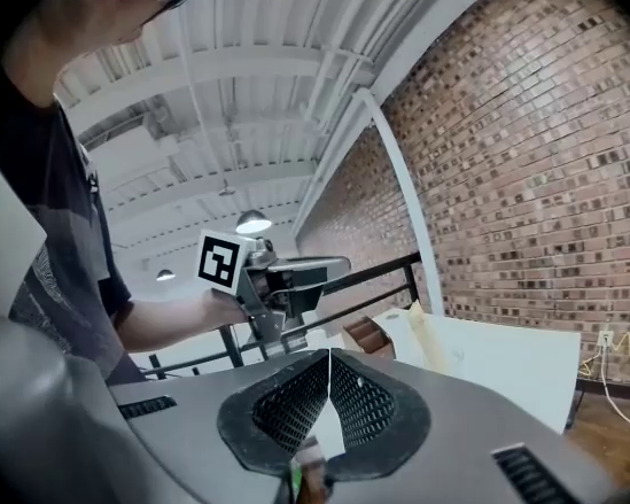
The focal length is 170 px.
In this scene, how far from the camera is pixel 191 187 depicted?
2.406m

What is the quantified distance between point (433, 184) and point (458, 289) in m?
0.800

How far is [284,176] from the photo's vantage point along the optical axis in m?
2.767

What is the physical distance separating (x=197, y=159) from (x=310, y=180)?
6.880 ft

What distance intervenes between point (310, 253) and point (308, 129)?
295.4 cm

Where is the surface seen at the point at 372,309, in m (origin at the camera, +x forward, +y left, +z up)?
(2.250, -0.797, -0.792)

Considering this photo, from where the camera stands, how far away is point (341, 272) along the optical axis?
0.209m

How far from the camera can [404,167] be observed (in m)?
1.128

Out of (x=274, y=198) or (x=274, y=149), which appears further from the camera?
(x=274, y=198)

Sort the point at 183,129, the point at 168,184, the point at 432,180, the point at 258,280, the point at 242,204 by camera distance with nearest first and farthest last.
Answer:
the point at 258,280, the point at 432,180, the point at 183,129, the point at 168,184, the point at 242,204

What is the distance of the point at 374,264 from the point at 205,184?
9.154 feet

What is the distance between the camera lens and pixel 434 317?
590 mm

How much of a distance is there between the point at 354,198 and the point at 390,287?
3.901ft

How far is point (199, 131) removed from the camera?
148.7 cm

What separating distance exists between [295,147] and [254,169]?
2.462 feet

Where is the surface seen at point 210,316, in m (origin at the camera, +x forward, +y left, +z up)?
(0.201, 0.139, -0.082)

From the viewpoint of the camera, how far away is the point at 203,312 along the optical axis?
200 mm

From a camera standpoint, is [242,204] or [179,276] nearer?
[242,204]

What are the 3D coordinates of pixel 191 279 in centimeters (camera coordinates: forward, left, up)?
(458.4, 373.3, -76.8)

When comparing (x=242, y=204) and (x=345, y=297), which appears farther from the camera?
(x=242, y=204)

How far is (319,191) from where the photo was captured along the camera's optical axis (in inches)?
118.53

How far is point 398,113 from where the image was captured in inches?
45.71

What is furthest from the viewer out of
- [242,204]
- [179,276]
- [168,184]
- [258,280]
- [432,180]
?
[179,276]
